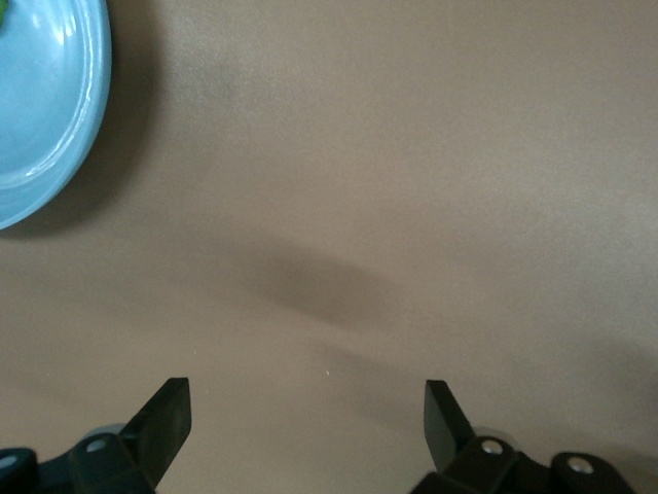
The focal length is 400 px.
1. Can you tell how far the blue plate seen at (52, 114) is from the camera (centimetres)?
about 20.1 cm
2. Which object lies further away from the lens, pixel (630, 440) or pixel (537, 60)?
pixel (630, 440)
3. Guess how far pixel (484, 290) is from the lens. Give it in centimetres.
about 20.8 cm
4. How far off is pixel (32, 446) from whoever took this picture (centimetres)?
about 26.6 cm
5. Camera distance of pixel (375, 255) (centimetres)?
about 21.0 cm
6. Along the viewing direction, how far away is pixel (259, 240) (centimetres)?
about 21.5 cm
